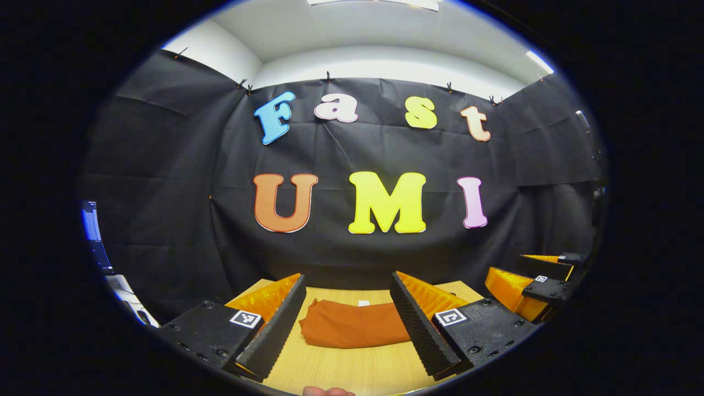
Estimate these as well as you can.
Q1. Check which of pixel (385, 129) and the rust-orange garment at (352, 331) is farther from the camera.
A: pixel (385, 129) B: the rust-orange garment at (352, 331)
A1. A

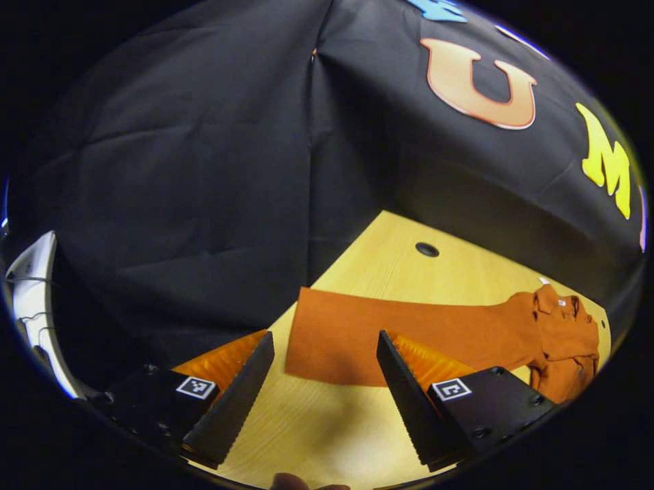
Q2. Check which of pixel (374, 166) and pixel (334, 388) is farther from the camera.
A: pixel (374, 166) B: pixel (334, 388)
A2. A

